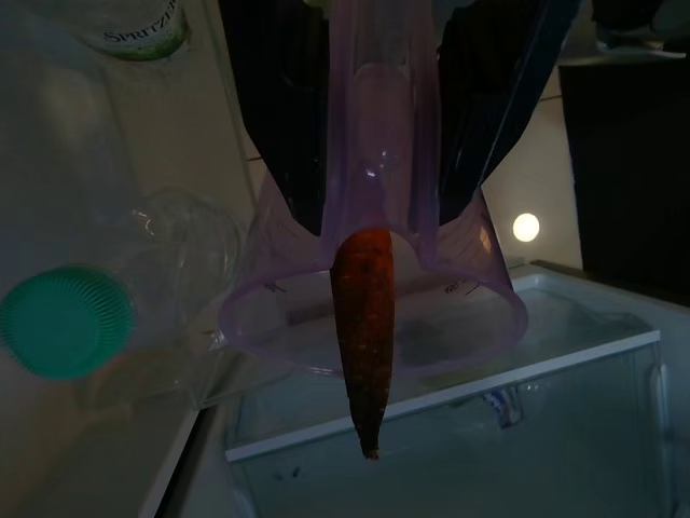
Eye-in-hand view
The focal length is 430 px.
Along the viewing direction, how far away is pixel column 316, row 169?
roughly 8 cm
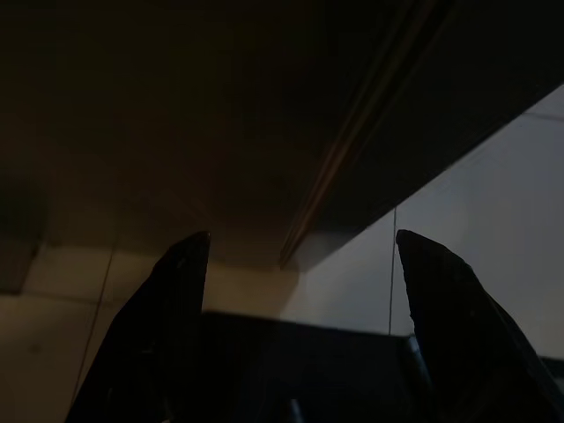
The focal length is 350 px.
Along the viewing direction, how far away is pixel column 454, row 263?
roughly 9 cm
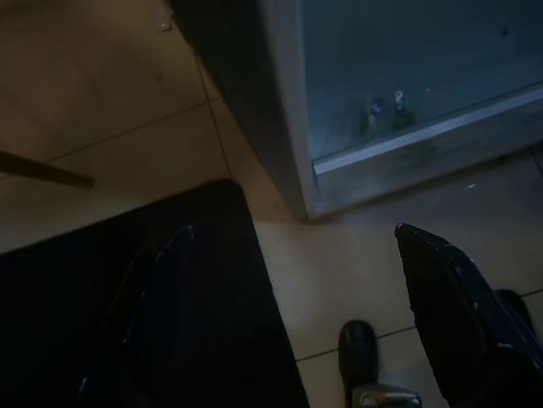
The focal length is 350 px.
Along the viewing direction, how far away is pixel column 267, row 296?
roughly 67 cm
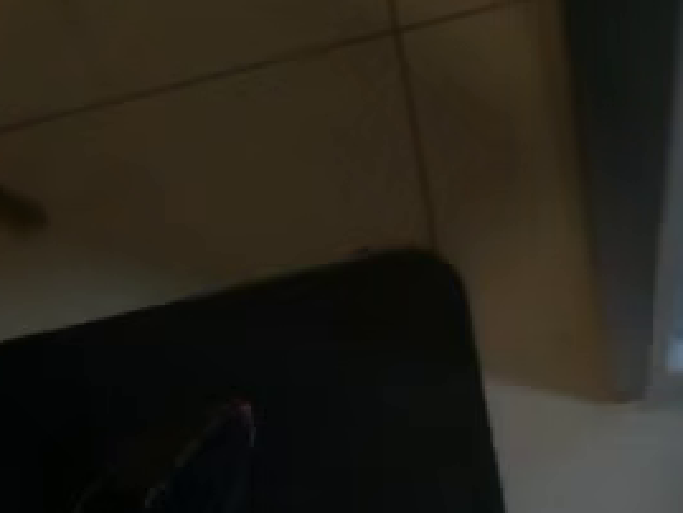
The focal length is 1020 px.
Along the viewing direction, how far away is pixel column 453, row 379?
roughly 72 cm
